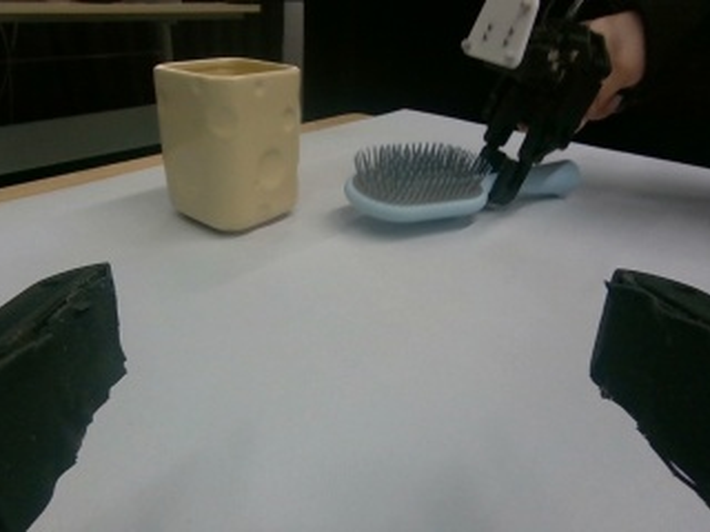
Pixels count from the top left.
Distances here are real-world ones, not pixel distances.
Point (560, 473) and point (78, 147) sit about 1913 millimetres from each other.
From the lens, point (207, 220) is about 348 millimetres away.
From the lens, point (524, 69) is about 370 millimetres away.
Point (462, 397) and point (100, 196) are 345 millimetres apart.
